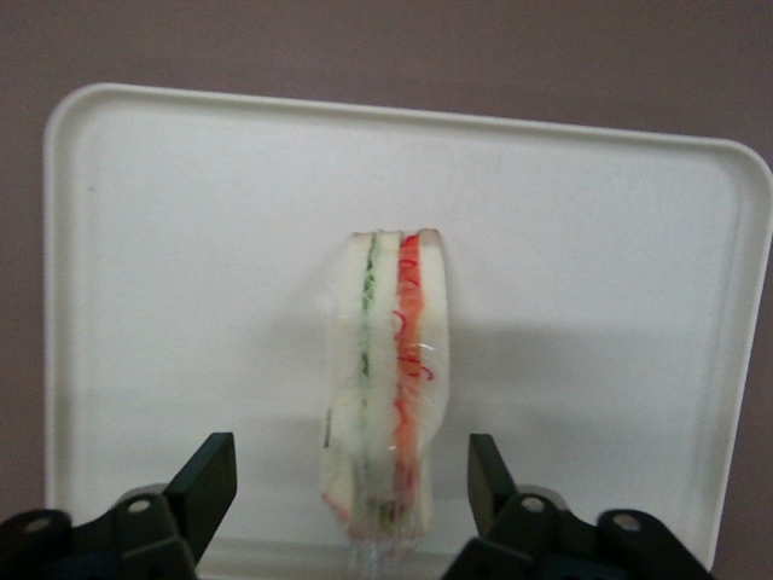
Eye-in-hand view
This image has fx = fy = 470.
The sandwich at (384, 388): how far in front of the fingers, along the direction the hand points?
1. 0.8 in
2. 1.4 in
2. 1.4 in
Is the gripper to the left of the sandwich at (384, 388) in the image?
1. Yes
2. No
1. Yes
